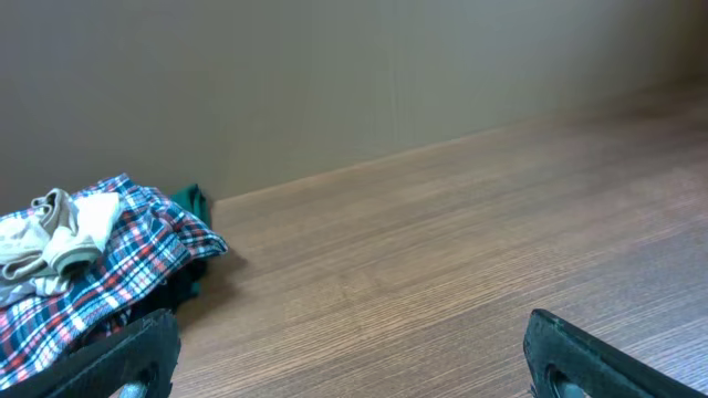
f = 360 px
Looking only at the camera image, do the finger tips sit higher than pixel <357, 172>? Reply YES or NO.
NO.

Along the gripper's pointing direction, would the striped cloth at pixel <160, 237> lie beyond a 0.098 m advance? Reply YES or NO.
YES

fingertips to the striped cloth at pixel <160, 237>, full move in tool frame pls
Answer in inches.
The gripper should go 7.3 in to the left, 4.3 in down and 8.7 in forward.

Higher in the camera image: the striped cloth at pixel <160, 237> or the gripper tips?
The striped cloth at pixel <160, 237> is higher in the camera image.

